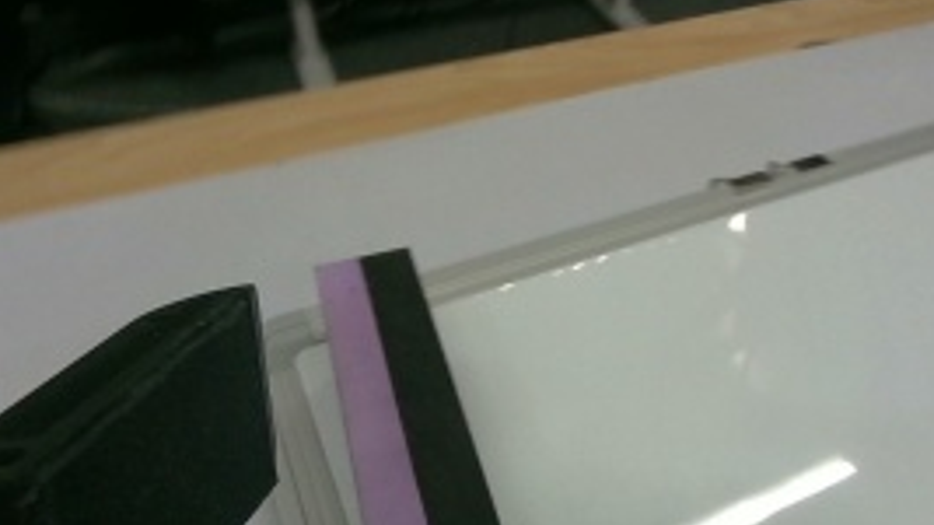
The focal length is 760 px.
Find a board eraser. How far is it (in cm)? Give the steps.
Pixel: (428, 516)
Edge pixels: (354, 476), (474, 452)
Size in the image = √((474 - 354)² + (476 - 452)²) = 122 px
True size ≈ 2.7 cm
Distance from the camera = focal length · true size / size in the image = 760 · 2.7 / 122 = 16.8 cm
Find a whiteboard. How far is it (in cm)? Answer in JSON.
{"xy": [743, 376], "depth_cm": 25.5}
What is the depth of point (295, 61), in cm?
159.6
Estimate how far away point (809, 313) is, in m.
0.28
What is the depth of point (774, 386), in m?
0.25
